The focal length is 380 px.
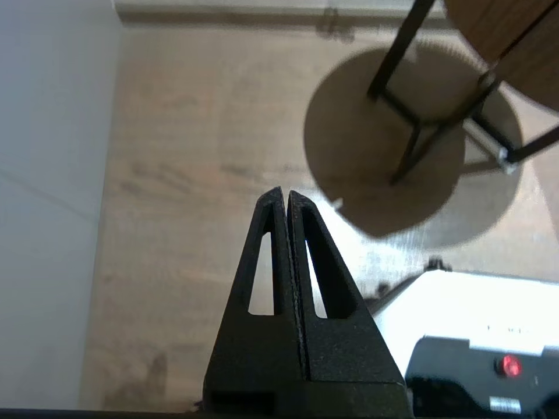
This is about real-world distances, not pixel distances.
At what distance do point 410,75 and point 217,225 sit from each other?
0.586 meters

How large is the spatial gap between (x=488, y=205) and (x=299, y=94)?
0.494m

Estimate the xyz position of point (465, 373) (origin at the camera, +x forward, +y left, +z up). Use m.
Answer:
(0.564, -0.272, -0.240)

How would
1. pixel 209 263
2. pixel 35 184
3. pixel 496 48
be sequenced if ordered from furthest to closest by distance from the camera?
pixel 209 263 → pixel 35 184 → pixel 496 48

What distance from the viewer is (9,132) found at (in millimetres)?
507

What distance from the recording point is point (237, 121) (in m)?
0.886

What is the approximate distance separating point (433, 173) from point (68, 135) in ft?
2.512

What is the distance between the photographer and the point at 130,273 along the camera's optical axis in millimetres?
795

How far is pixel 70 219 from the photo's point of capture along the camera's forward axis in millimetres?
689

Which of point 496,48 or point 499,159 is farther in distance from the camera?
point 499,159

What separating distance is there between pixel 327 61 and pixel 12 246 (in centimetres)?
76.9

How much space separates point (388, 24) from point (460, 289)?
0.675 m

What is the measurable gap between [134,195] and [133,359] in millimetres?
348

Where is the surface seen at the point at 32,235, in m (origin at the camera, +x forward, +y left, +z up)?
(0.571, 0.391, -0.041)

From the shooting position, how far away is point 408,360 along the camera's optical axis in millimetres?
556

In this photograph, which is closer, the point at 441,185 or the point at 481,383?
the point at 481,383

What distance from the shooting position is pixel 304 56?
0.932 meters

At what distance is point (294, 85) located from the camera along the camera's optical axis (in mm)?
913

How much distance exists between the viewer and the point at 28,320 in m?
0.567

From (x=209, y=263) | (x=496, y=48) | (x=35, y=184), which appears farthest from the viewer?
(x=209, y=263)

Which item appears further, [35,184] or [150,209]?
[150,209]

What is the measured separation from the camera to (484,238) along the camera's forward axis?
0.843m

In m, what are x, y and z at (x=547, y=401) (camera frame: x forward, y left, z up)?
(0.557, -0.382, -0.275)
